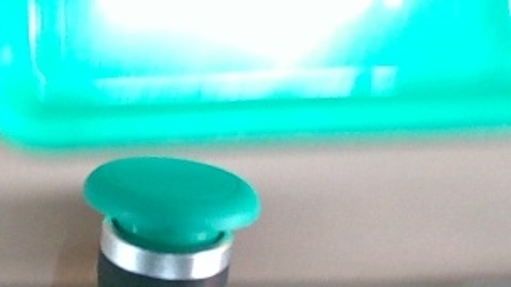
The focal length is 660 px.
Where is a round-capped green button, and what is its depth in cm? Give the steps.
Location: (171, 205)
Opposite edges: (91, 205), (258, 205)
Size in the image = 258 - 91 = 167 px
Physical size ≈ 3.7 cm
Depth = focal length · physical size / size in the image = 660 · 3.7 / 167 = 14.6 cm
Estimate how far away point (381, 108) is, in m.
0.265
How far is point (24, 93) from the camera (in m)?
0.266
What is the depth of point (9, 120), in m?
0.253
